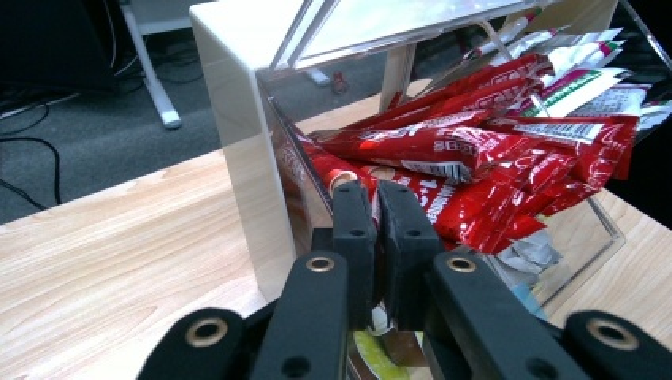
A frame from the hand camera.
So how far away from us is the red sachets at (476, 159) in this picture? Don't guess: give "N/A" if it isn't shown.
~0.100 metres

